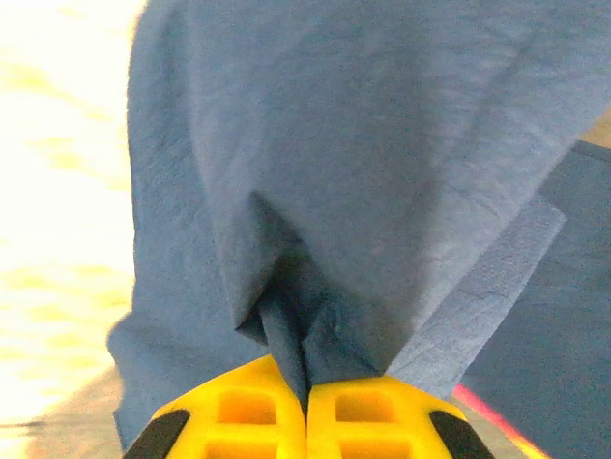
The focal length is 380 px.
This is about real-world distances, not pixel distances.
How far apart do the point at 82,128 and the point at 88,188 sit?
0.265ft

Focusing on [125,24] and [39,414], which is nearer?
[125,24]

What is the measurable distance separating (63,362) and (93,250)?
0.338 metres

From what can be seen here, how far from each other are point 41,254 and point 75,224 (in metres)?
0.071

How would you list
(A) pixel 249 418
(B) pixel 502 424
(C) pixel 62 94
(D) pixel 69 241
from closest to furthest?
1. (A) pixel 249 418
2. (B) pixel 502 424
3. (C) pixel 62 94
4. (D) pixel 69 241

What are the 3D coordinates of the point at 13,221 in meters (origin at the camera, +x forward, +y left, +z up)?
(0.428, 0.332, 0.009)

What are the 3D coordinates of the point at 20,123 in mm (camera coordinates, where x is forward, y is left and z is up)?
(347, 263, 98)

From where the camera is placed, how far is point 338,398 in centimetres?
6.9

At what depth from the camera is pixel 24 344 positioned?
2.031 feet

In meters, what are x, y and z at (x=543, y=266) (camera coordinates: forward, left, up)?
(0.274, -0.175, -0.027)

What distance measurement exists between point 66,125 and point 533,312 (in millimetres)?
434

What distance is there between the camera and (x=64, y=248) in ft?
1.578

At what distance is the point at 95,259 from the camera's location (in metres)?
0.513

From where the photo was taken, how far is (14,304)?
53.7cm

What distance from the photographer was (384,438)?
5.8 centimetres

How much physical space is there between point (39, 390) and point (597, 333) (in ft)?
3.015

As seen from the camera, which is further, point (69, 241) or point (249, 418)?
point (69, 241)

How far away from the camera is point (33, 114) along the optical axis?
0.344 meters

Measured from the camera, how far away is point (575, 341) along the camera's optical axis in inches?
9.80

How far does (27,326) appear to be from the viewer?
1.919 ft

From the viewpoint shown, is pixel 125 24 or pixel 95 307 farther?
pixel 95 307

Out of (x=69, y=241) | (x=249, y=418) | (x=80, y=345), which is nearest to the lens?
(x=249, y=418)

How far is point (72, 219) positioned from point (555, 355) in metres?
0.497
